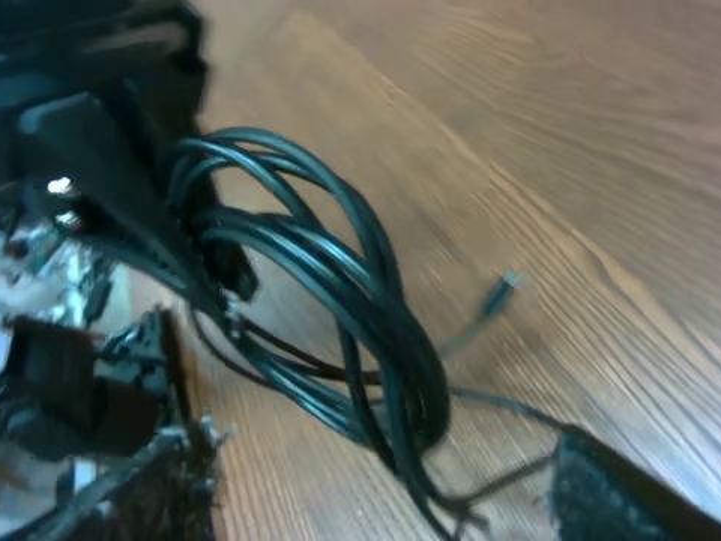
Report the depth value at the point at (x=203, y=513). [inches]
Approximately 3.5 in.

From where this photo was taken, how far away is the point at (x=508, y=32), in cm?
Looks like 49.3 cm.

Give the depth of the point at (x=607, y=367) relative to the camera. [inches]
About 11.5 in.

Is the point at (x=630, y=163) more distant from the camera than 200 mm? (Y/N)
Y.

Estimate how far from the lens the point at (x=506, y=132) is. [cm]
42.9 cm from the camera.

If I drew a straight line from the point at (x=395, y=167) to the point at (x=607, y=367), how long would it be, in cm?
About 27.9 cm apart.

